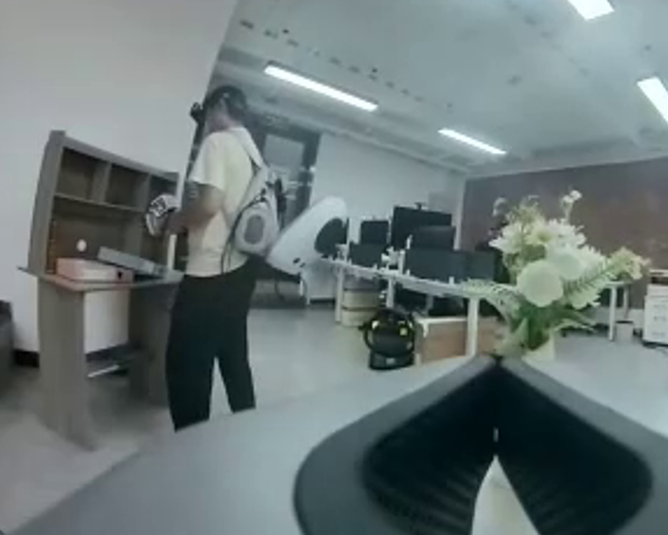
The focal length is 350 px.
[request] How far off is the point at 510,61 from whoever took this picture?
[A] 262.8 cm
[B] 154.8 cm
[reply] A
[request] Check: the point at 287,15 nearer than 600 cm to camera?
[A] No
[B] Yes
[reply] B
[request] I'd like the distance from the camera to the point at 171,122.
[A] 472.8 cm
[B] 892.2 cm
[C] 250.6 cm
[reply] C
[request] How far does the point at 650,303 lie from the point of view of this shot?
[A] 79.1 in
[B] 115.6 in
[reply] B
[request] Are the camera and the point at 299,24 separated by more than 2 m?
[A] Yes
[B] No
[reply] A
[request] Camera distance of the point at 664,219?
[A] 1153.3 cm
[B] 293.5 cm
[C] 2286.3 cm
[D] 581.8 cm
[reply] B
